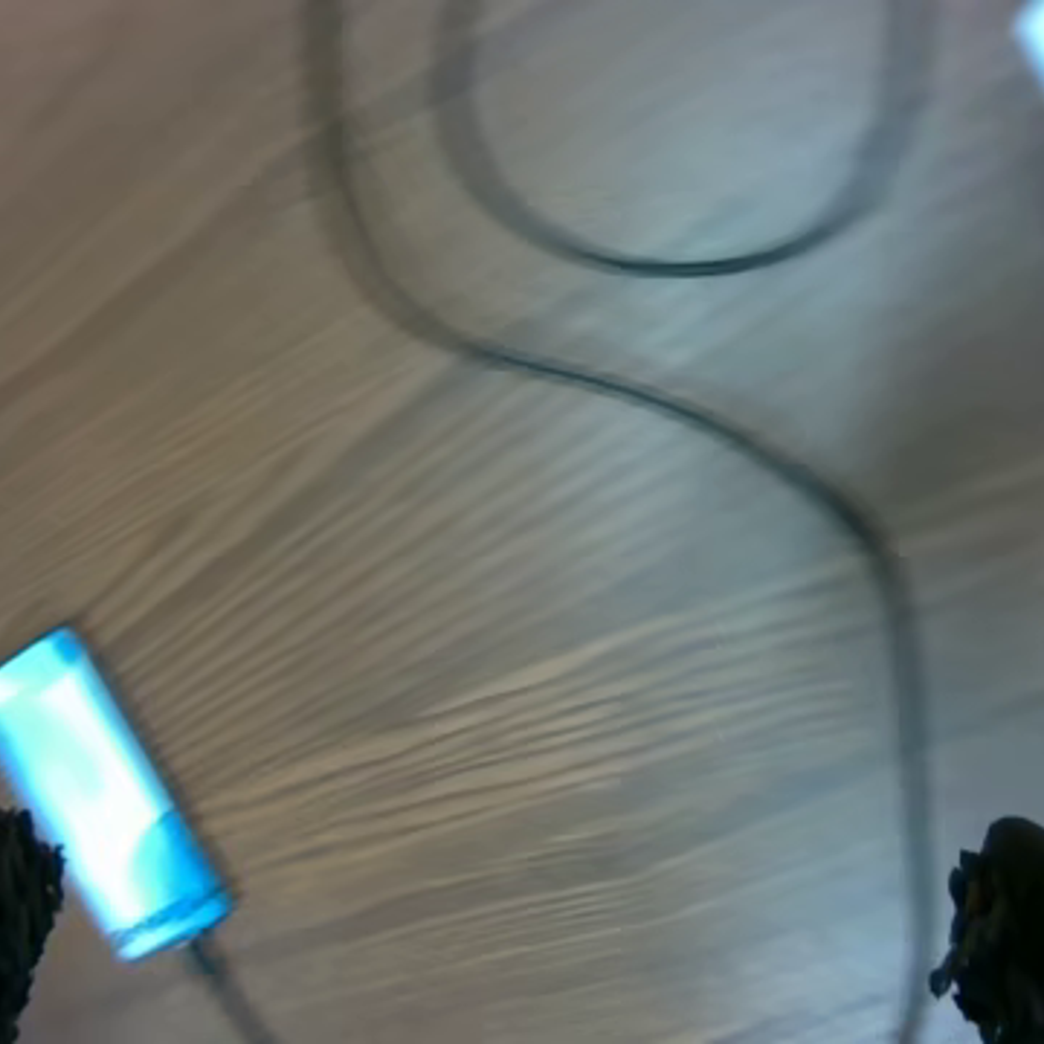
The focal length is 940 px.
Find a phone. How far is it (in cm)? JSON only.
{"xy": [42, 706], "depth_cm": 44.5}
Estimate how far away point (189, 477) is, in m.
0.402
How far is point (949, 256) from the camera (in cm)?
29.2
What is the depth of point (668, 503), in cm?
33.6
